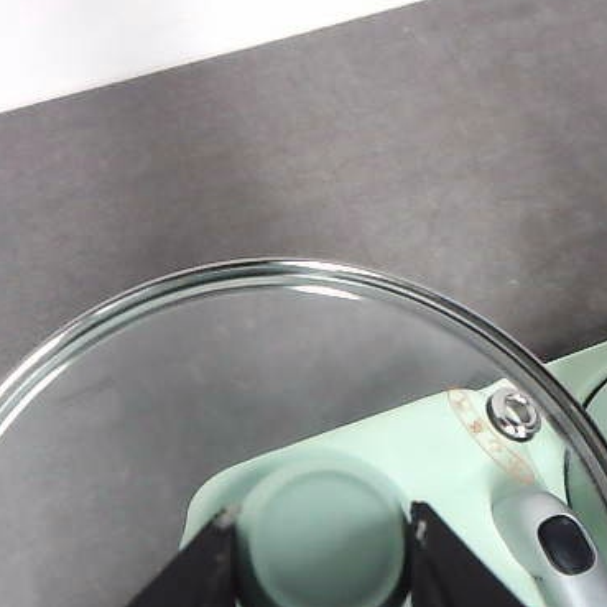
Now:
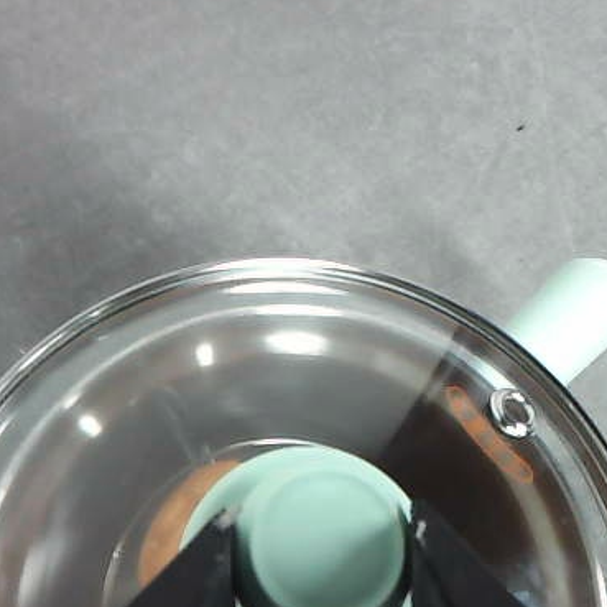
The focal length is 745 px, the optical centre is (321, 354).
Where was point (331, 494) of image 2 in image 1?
moved
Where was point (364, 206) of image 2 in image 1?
out of view
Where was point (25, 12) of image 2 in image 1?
[533, 41]
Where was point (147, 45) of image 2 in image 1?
out of view
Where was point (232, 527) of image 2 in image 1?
on the gripper
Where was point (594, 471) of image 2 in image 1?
moved
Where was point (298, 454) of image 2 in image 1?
moved
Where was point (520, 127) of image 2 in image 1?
out of view
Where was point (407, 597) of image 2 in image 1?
on the gripper
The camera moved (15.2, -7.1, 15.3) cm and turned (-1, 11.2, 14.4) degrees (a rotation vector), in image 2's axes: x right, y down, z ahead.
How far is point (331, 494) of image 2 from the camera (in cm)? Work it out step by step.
In image 1: it moved, so can't triangulate
Depth ≈ 12.1 cm
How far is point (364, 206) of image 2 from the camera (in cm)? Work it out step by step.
In image 1: out of view, so can't triangulate
Depth ≈ 40.4 cm
